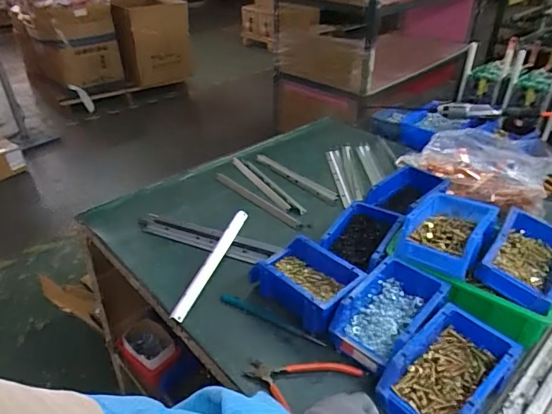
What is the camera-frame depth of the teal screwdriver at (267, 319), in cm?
66.9
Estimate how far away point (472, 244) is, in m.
0.656
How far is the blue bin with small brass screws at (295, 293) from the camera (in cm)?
68.5
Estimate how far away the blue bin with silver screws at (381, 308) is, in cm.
62.6
